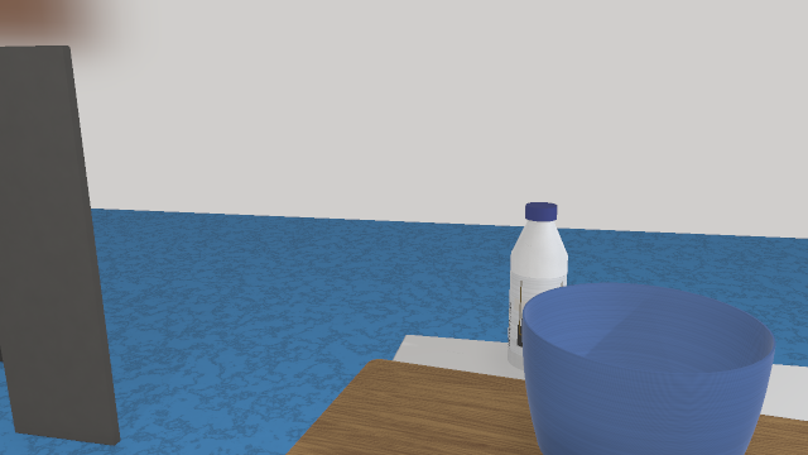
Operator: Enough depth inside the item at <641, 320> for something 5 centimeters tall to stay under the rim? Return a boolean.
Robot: True
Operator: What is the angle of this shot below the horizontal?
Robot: 14°.
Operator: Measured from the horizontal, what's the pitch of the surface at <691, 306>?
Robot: 89°.
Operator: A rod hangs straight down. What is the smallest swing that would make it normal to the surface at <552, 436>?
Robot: 78°.
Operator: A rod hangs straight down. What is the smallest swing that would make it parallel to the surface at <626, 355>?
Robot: 10°.
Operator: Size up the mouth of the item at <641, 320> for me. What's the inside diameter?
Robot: 17 centimeters.
